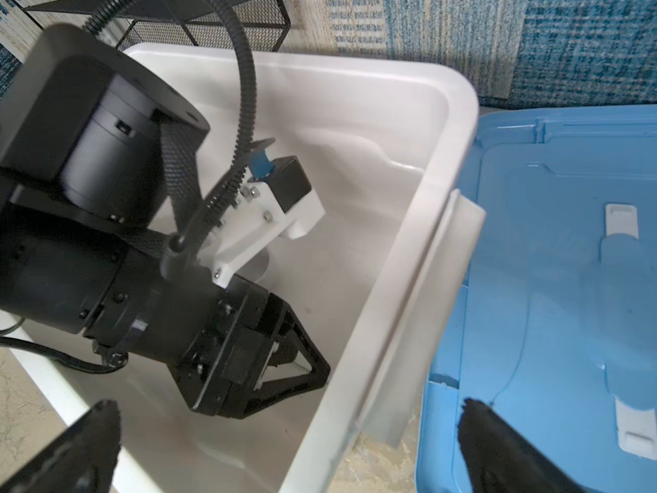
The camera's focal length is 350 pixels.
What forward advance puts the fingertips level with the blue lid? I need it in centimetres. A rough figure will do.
About 12 cm along the axis.
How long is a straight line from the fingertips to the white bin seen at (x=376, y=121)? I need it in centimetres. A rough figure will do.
Around 18 cm, I'd say.
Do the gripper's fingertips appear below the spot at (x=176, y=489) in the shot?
No.
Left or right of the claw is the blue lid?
Going by the photo, right.
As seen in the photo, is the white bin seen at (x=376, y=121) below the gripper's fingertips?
No.
